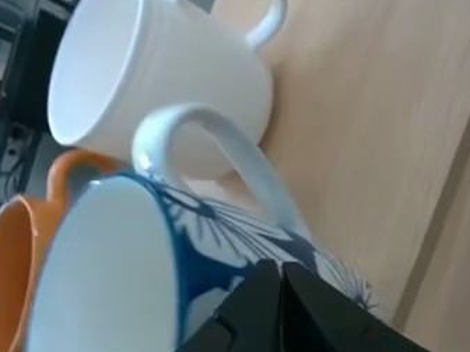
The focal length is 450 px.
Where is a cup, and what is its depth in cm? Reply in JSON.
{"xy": [151, 56], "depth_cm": 18.0}
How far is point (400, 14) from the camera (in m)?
0.20
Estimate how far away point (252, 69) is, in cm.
22.3
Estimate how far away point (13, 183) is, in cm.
293.7
